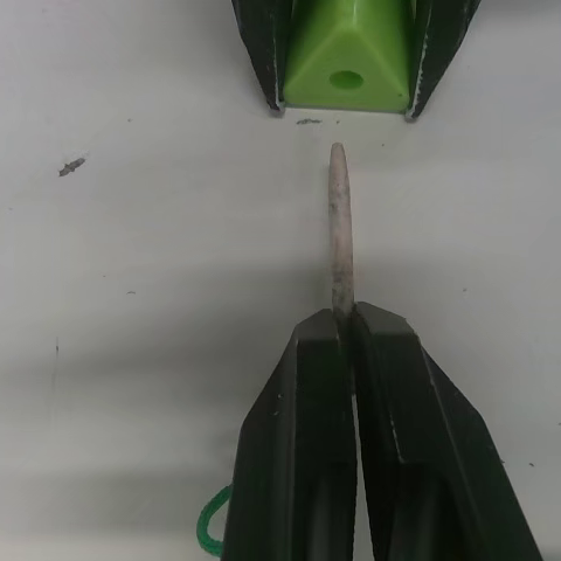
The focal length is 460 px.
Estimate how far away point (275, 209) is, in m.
0.107
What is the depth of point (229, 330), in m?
0.103
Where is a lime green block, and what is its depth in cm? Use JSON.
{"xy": [348, 43], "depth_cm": 9.1}
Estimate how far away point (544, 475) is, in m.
0.094
